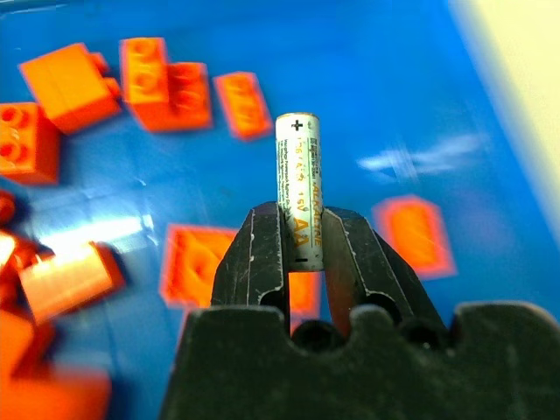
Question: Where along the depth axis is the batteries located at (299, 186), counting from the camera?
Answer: The depth is 0.106 m.

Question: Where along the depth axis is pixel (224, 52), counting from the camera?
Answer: The depth is 0.197 m.

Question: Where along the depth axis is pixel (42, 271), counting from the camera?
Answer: The depth is 0.142 m.

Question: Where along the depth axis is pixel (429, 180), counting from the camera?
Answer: The depth is 0.185 m.

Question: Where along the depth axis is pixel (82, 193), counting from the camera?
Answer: The depth is 0.167 m.

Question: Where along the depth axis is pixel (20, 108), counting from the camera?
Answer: The depth is 0.155 m.

